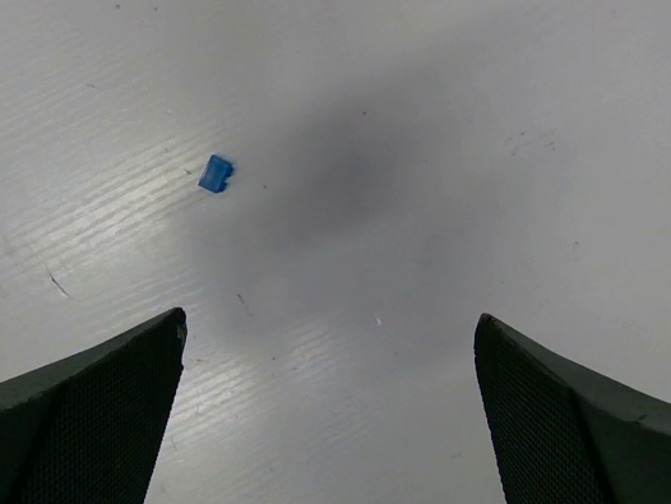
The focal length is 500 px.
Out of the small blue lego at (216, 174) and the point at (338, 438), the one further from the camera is the point at (338, 438).
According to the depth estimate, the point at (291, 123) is twenty-four centimetres from the camera.
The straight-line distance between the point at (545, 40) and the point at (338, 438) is twenty-four centimetres.
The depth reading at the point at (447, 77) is twenty-five centimetres.
